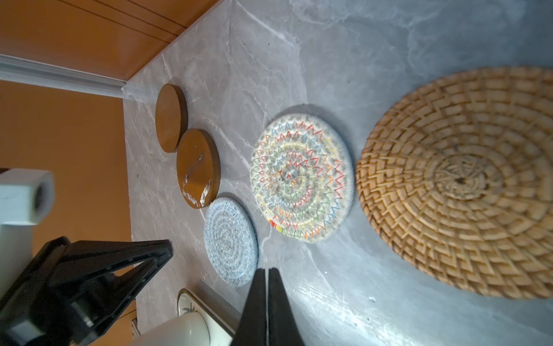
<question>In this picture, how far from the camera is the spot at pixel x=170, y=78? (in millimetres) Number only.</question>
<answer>346</answer>
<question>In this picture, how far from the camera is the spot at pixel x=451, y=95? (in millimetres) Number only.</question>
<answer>104</answer>
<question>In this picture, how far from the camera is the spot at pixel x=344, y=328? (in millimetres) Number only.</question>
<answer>157</answer>
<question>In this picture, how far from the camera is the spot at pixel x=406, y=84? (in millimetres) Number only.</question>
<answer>120</answer>
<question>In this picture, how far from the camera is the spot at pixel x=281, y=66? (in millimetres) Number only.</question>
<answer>183</answer>
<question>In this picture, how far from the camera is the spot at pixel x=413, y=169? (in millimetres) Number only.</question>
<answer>116</answer>
